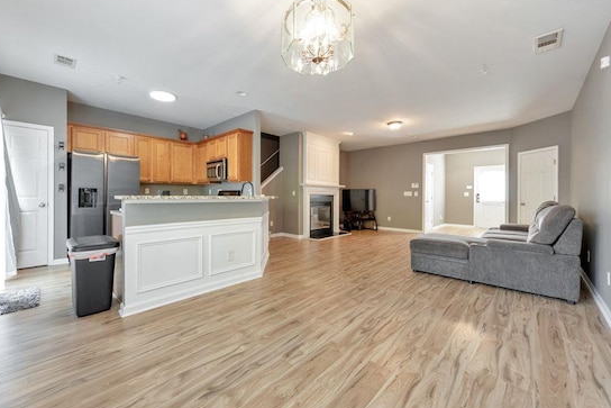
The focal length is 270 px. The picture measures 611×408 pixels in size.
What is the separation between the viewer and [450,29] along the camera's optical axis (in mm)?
2573

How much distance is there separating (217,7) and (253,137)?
115 inches

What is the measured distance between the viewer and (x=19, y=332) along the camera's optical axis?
202cm

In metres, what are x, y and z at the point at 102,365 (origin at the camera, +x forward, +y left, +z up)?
(1.67, 1.28, -1.01)

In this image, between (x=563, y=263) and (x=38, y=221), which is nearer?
(x=563, y=263)

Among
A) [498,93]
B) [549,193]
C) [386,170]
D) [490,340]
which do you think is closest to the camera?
[490,340]

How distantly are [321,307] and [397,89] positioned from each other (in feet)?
10.5

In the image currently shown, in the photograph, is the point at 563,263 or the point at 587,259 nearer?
the point at 563,263

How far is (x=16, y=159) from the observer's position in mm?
3465

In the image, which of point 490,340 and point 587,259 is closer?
point 490,340

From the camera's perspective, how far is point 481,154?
9.16 m

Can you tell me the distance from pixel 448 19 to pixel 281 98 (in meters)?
2.52

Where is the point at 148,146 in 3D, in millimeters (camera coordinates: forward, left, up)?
(5216, 3133, 1147)

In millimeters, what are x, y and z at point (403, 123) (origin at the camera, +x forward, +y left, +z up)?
(5851, -2033, 1712)

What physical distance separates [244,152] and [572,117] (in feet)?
18.8

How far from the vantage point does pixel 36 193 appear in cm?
364

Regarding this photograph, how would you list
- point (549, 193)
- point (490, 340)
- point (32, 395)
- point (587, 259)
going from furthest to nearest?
point (549, 193)
point (587, 259)
point (490, 340)
point (32, 395)

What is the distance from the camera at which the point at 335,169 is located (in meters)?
7.73

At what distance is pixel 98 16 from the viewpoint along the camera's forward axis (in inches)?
87.6

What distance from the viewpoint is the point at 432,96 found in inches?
170

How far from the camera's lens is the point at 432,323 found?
2.40 metres

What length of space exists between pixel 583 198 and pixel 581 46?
1936 mm

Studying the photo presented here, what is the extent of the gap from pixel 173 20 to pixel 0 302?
314 centimetres
